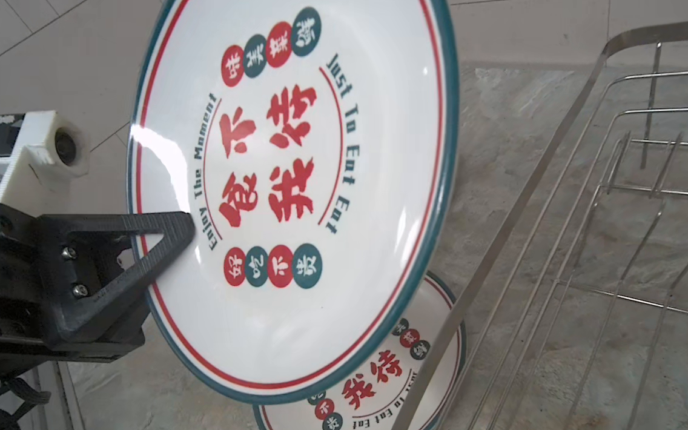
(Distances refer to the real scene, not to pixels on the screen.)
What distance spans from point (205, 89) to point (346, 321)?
0.144 meters

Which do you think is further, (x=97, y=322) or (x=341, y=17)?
(x=97, y=322)

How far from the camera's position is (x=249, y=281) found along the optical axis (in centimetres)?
19.6

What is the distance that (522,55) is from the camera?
64.4cm

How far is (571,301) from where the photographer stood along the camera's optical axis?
1.061 feet

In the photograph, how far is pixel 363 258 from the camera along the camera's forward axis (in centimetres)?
14.7

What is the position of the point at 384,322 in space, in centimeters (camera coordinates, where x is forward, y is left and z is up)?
(13.1, -1.3, -3.4)

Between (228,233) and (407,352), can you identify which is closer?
(228,233)

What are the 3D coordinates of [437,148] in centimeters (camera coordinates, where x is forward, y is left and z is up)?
(12.0, -2.7, 1.7)

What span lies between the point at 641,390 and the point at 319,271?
24.4 centimetres

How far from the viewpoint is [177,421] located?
398mm

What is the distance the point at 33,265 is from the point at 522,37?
0.648 metres

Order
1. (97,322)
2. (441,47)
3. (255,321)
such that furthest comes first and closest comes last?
(97,322)
(255,321)
(441,47)

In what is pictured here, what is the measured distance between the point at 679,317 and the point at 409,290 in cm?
27.5

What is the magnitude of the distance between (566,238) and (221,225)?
31.0cm

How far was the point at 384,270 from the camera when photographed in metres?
0.137

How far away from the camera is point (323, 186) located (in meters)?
0.170

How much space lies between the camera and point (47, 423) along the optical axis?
472 mm

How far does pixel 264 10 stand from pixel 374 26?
71 mm

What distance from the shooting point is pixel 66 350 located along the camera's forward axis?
0.689 feet

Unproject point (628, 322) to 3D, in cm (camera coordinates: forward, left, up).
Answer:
(29.4, -21.3, -7.6)

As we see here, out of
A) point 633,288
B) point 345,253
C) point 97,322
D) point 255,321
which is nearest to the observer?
point 345,253

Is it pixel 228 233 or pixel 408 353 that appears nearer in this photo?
pixel 228 233
